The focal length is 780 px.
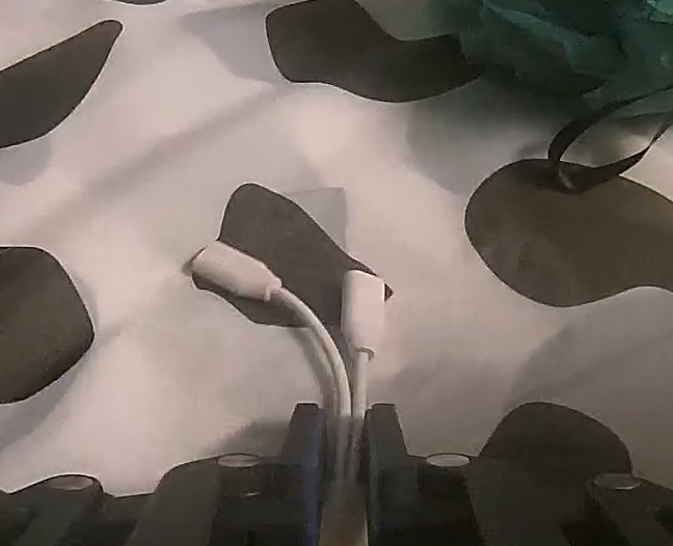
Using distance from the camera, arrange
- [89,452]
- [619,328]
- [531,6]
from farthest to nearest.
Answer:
1. [531,6]
2. [619,328]
3. [89,452]

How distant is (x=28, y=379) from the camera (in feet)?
0.551

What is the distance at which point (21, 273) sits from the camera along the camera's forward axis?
18.4 centimetres

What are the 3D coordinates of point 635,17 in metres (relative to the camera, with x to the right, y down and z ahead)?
(0.082, -0.070, 0.193)

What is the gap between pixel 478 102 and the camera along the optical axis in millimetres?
239

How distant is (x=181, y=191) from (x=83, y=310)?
4.6 cm

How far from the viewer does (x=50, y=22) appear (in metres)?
0.250

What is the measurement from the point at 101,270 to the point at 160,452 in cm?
5.2

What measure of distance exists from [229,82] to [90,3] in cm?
7.1

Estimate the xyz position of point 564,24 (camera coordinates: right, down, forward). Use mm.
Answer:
(65, -71, 206)

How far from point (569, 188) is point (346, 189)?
6.4 cm

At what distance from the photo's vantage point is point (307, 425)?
5.08 inches

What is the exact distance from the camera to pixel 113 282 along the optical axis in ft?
0.617

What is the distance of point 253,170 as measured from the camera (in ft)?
0.712

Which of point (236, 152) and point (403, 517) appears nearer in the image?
point (403, 517)

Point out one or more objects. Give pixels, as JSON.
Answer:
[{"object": "white adapter cable", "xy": [362, 314]}]

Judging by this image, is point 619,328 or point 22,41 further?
point 22,41

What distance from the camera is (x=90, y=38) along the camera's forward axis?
9.52 inches
